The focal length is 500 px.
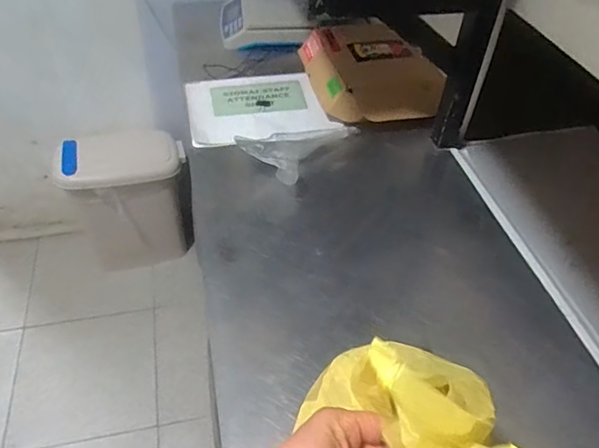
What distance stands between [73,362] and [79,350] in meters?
0.042

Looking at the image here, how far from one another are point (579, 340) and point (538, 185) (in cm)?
34.7

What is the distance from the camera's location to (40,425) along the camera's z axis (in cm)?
140.9

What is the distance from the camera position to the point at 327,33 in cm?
106.6

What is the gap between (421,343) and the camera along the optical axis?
0.661m

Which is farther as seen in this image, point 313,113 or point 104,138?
point 104,138

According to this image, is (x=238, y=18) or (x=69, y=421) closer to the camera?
(x=238, y=18)

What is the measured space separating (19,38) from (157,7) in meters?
0.384

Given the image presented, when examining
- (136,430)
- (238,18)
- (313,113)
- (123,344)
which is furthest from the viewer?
(123,344)

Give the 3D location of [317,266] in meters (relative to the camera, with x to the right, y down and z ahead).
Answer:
(0.026, 0.063, 0.737)

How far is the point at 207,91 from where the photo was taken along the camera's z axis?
40.30 inches

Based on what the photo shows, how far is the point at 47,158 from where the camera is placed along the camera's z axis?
1611 millimetres

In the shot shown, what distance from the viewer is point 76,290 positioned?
1.706 meters

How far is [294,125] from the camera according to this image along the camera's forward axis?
96.8 cm

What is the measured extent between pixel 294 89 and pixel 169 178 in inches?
25.54

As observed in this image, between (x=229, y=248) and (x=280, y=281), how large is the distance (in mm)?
95

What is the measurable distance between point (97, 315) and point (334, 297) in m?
1.220

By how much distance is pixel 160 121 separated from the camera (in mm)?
1545

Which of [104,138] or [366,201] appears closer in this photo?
[366,201]

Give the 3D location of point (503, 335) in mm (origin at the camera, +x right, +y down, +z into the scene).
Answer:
(277, 152, 680)

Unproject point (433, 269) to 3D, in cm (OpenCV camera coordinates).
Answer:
(20.0, 6.8, 74.3)

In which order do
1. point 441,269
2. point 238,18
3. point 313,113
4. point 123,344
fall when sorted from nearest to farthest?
point 441,269 → point 313,113 → point 238,18 → point 123,344

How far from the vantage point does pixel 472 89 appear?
866 mm
